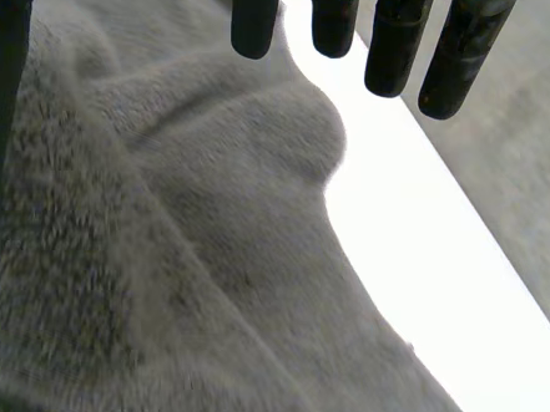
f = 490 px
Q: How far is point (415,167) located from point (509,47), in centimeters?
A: about 19.0 centimeters
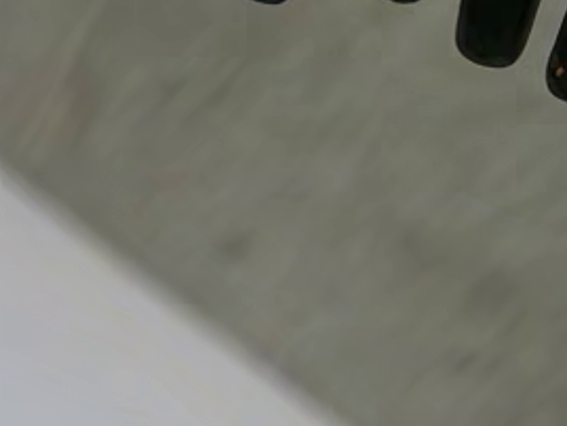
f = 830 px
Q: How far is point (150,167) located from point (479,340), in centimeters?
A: about 29.9 centimeters
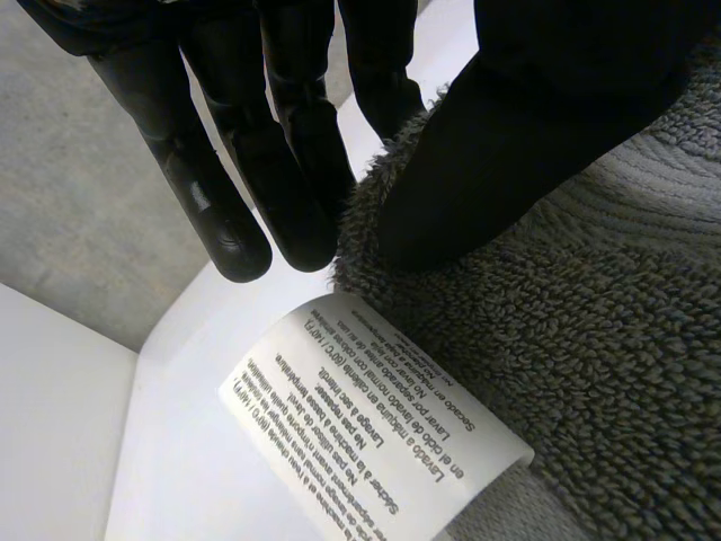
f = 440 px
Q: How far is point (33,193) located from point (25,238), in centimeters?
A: about 5.8 centimeters
